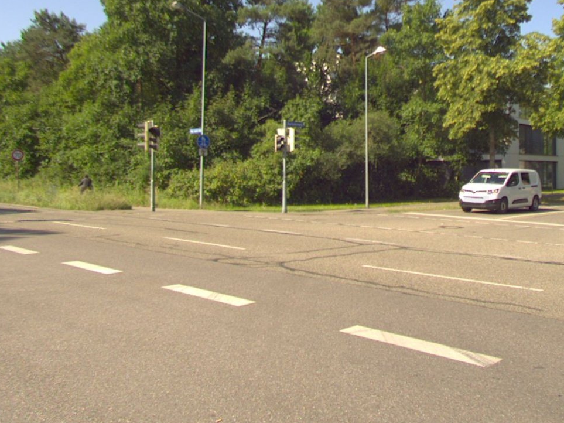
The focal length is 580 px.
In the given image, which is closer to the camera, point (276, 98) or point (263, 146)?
point (263, 146)

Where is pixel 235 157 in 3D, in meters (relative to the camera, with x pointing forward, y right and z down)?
(30.83, -2.36, -2.78)

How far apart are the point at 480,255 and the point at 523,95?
19475mm

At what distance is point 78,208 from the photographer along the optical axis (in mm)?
24843

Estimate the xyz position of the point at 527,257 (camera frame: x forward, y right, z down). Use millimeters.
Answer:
(10639, 4591, 843)

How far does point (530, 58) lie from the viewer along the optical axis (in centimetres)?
2585

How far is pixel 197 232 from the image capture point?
50.6ft

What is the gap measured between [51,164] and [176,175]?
19.9m

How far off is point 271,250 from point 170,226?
6.51 m

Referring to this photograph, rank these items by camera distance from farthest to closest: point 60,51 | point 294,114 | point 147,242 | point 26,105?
point 60,51
point 26,105
point 294,114
point 147,242

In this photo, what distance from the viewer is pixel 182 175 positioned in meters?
28.7

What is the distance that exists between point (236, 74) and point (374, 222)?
2516 centimetres

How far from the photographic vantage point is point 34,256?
34.1 feet

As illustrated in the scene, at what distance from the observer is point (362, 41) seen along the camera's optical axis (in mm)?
45912

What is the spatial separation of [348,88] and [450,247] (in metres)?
32.0

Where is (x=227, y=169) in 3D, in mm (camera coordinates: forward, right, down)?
(29997, -2687, -2088)

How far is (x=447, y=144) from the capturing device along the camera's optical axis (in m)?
31.8

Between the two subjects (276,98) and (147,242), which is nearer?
(147,242)

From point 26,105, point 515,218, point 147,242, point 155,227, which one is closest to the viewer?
point 147,242

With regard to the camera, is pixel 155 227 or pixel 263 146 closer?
pixel 155 227

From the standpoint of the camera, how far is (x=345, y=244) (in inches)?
501

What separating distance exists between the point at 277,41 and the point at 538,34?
15.8 meters

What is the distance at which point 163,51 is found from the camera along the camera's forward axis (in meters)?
33.8
